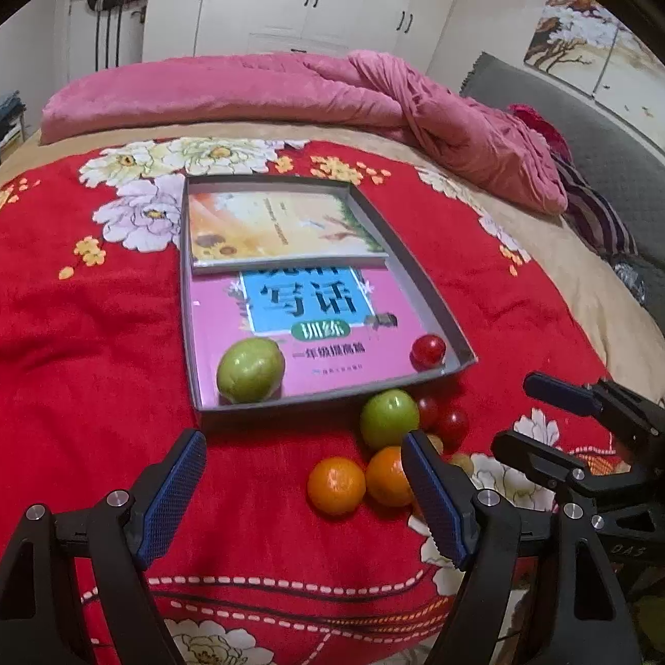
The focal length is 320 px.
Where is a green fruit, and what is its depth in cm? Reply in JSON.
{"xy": [251, 368], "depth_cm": 18.7}
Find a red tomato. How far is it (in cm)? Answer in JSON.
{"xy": [453, 423], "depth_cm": 22.7}
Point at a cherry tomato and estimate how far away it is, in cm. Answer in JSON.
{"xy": [428, 407], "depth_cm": 23.0}
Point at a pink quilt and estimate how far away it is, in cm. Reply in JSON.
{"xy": [371, 91], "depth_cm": 62.5}
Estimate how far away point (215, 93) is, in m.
0.51
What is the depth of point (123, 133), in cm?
46.2
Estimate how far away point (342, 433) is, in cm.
22.0
